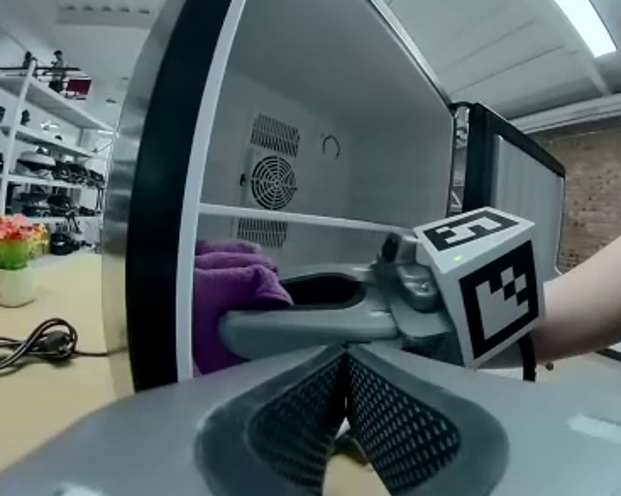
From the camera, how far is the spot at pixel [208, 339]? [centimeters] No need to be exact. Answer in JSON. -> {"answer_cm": 15}
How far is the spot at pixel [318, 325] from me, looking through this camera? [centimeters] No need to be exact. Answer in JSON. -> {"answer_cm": 13}
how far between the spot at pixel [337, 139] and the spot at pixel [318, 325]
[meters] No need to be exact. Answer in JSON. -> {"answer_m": 0.41}
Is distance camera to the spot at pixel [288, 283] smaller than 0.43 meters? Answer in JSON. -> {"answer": true}
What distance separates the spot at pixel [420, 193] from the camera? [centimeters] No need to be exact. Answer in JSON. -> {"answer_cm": 39}
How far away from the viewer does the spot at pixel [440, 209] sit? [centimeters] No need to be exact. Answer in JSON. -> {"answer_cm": 37}
